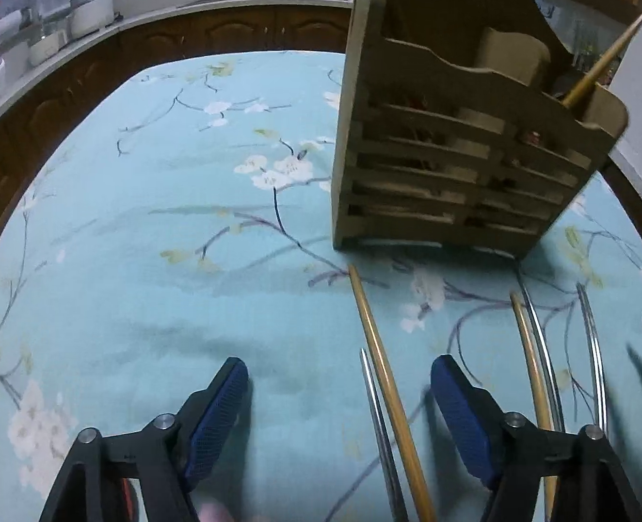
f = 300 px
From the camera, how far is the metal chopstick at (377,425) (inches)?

approx. 5.0 in

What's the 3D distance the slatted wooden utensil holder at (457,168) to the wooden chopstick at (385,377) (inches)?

approx. 4.5 in

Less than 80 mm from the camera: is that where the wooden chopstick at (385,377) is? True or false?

false

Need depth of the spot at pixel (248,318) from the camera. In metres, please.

approx. 0.155 m

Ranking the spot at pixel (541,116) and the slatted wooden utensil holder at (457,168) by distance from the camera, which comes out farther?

the slatted wooden utensil holder at (457,168)

